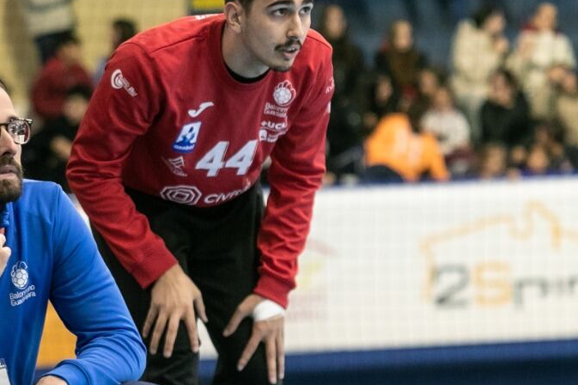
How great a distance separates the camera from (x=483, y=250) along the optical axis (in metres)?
11.8

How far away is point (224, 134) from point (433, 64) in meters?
10.5

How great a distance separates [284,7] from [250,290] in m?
1.00

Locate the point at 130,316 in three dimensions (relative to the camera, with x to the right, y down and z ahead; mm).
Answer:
(-412, 322, 4871)

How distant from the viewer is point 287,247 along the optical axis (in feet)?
19.0

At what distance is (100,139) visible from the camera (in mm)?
5479

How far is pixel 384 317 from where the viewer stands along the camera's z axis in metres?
11.7

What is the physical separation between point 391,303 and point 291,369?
74cm

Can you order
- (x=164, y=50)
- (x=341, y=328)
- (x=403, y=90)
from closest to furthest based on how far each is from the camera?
(x=164, y=50) < (x=341, y=328) < (x=403, y=90)

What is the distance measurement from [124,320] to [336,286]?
6.90m

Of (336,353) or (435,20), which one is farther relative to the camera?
(435,20)

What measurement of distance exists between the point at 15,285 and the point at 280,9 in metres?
1.18

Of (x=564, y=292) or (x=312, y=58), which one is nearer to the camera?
(x=312, y=58)

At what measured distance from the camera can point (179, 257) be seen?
5.75m

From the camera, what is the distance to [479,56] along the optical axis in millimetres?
14804

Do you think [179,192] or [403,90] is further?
[403,90]

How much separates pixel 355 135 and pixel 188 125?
8212 millimetres

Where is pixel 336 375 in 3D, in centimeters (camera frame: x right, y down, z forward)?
(30, 116, 1190)

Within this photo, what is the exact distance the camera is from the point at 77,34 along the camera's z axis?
1531cm

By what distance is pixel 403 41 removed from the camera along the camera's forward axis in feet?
47.7

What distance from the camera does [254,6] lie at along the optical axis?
531 centimetres

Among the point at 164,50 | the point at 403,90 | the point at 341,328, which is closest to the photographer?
the point at 164,50

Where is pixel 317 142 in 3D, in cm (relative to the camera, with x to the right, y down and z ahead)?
(9, -16, 590)
